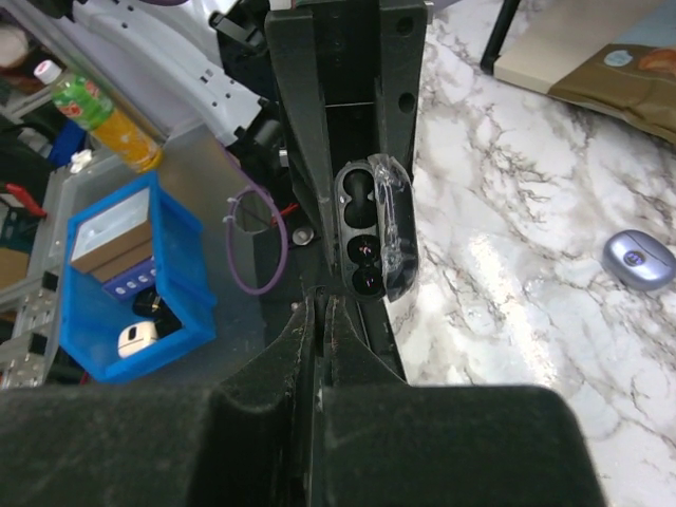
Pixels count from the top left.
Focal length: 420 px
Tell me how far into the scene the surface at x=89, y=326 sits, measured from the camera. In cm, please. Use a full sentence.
From where the picture was taken, the surface at x=89, y=326 is about 51.8 cm away.
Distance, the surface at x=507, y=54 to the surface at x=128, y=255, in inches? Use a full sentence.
The Euclidean distance from the surface at x=507, y=54 to the surface at x=128, y=255 measures 22.7 in.
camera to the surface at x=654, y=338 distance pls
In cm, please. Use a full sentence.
The estimated depth of the surface at x=654, y=338 from the camera is 37.5 cm.
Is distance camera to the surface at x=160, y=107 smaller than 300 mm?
No
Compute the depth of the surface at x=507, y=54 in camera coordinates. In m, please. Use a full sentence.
The camera sees the surface at x=507, y=54 at a depth of 0.556 m.
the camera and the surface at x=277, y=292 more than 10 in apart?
Yes
